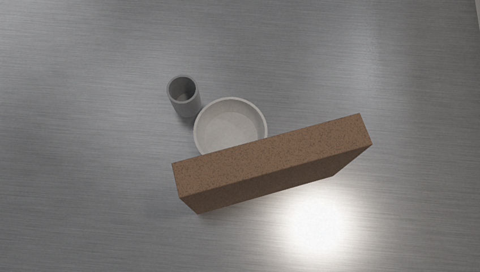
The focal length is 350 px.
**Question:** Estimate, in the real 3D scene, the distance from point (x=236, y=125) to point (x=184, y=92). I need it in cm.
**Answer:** 11

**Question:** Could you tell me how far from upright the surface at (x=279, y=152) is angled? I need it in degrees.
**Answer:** 90

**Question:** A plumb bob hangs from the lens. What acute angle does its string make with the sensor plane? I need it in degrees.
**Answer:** 72

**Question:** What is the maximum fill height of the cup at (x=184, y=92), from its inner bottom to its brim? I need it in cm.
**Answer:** 6

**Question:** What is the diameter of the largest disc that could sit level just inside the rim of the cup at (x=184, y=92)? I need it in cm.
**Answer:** 4

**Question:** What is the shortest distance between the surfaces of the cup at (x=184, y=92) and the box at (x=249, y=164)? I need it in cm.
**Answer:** 12

